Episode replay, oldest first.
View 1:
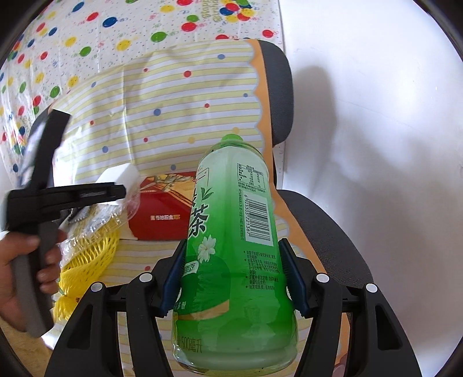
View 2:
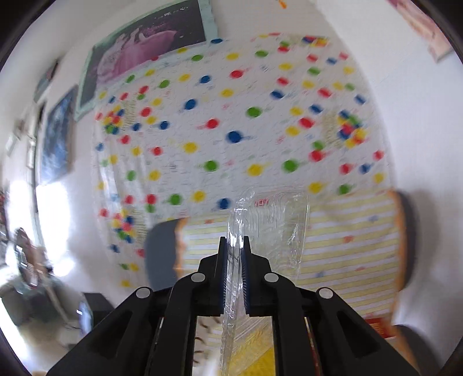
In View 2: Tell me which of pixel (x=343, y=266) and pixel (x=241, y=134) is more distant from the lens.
pixel (x=241, y=134)

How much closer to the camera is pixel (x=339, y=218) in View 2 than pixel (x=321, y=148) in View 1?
8.9 in

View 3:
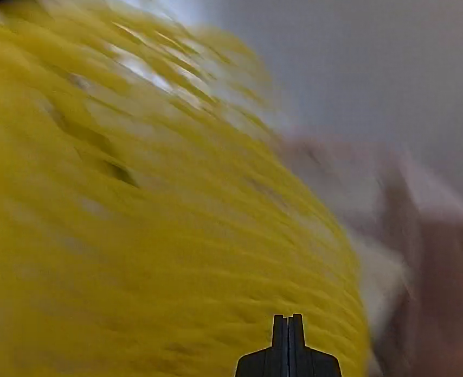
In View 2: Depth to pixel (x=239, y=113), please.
around 22.0 in

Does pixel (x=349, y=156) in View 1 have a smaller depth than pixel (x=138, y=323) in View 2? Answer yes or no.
no

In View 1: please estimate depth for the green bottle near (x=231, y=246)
around 3.5 in

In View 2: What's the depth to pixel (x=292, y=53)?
around 20.4 in

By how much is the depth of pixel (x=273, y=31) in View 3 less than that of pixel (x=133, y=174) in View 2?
7.2 in

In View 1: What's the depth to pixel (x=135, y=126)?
around 11.4 in

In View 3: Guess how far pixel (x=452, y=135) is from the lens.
around 12.4 in

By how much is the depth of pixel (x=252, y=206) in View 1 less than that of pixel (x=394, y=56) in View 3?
8.2 in

